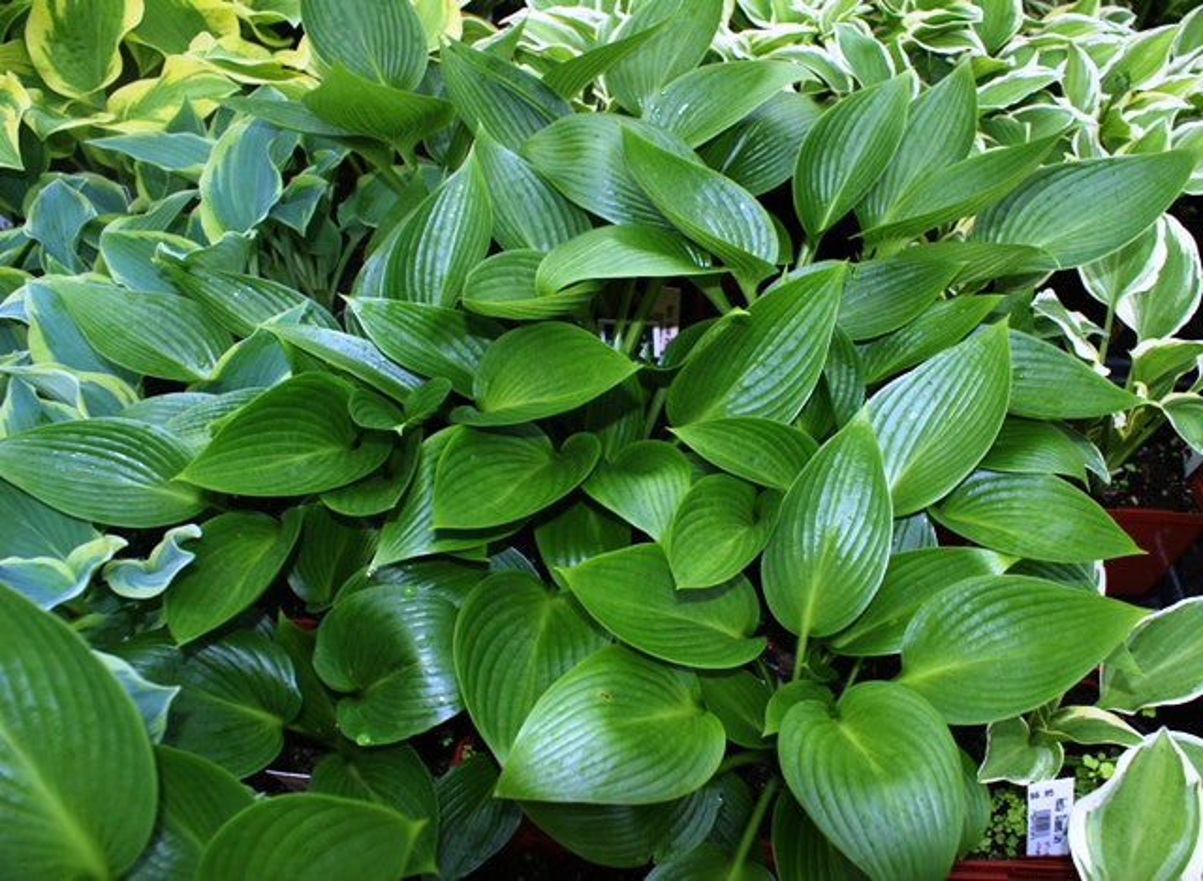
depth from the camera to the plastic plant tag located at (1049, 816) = 0.922 m
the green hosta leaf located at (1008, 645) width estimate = 0.088 m
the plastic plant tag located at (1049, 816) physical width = 0.029 m
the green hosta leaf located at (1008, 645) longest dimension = 0.157 m
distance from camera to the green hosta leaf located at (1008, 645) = 0.795 m
